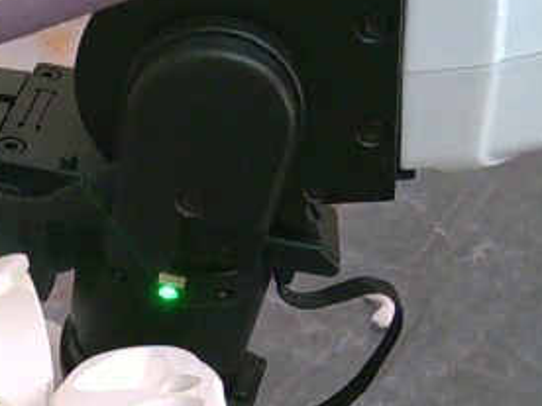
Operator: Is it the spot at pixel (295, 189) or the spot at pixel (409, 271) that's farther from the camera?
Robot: spot at pixel (409, 271)
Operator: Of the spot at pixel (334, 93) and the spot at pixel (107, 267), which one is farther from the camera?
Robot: spot at pixel (107, 267)
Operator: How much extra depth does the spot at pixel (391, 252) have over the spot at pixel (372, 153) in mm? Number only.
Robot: 358
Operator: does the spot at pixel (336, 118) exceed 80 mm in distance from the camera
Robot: yes
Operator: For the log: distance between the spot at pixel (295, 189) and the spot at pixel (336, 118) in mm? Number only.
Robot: 19
